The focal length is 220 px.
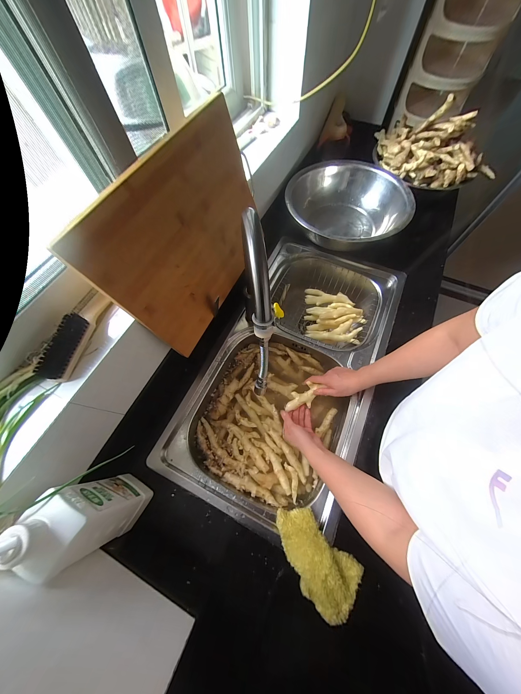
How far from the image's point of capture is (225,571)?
0.429m

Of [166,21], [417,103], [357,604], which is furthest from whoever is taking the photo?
[166,21]

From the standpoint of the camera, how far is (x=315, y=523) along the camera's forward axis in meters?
0.439

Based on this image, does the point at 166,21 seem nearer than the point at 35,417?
No

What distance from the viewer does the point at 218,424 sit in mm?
586

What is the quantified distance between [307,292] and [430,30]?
1041 millimetres

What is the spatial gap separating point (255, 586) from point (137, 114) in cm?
107.8

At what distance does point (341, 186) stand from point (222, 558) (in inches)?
43.51

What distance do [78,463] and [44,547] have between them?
0.138 m

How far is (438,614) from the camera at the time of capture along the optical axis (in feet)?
0.696

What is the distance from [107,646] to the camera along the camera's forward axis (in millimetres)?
251

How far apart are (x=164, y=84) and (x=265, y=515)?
2.639ft

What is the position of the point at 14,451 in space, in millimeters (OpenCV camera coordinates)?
(-336, 143, 307)

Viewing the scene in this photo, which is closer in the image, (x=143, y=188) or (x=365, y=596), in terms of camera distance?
(x=143, y=188)

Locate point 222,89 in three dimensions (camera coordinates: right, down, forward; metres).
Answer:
(-0.105, -0.726, 0.632)

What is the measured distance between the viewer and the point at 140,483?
470 mm

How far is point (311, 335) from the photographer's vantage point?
0.690m

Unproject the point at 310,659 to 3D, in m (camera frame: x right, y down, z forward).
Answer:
(0.077, 0.485, 0.348)

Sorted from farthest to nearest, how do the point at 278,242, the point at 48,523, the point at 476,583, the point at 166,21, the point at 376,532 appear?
1. the point at 166,21
2. the point at 278,242
3. the point at 376,532
4. the point at 48,523
5. the point at 476,583

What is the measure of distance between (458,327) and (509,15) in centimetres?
118.0

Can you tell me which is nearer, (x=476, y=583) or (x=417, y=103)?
(x=476, y=583)

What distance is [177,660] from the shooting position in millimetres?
269

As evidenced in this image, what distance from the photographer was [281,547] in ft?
1.401
